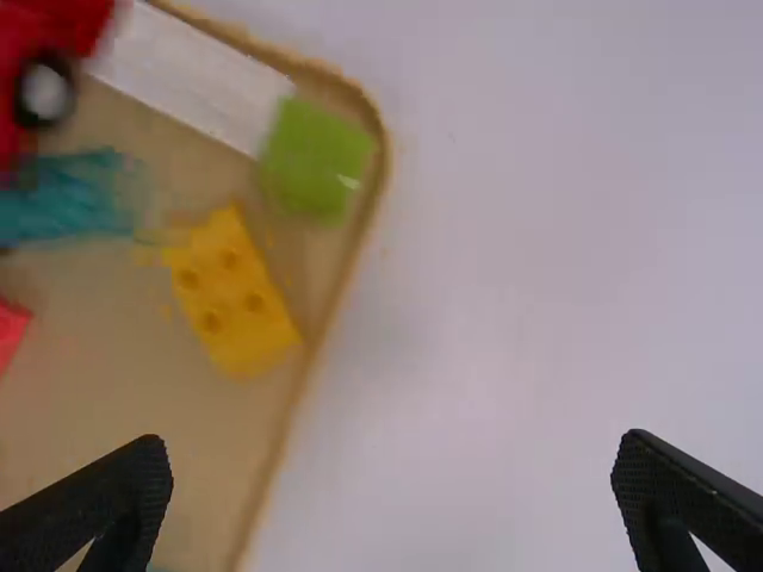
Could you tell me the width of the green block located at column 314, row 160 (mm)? 35mm
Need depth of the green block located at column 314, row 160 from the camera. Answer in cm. 15.9cm
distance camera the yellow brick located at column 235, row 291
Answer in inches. 6.4in
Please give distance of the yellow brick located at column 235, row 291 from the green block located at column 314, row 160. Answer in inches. 2.1in
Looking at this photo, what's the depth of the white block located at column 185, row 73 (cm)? 16.5cm
